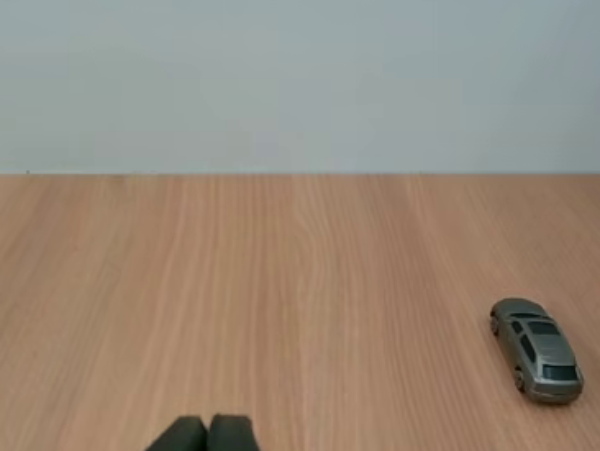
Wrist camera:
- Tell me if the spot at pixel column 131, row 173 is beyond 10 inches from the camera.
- Yes
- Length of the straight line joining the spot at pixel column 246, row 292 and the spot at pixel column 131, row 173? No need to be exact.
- 7 inches
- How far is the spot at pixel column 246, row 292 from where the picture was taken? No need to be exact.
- 14 inches
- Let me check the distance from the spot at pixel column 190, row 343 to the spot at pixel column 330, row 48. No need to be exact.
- 9 inches
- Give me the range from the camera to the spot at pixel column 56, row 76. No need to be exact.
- 18 inches
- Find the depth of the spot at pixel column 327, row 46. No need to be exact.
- 17 inches
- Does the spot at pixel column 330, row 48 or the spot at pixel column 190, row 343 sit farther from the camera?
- The spot at pixel column 330, row 48
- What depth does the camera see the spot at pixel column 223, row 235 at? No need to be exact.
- 16 inches
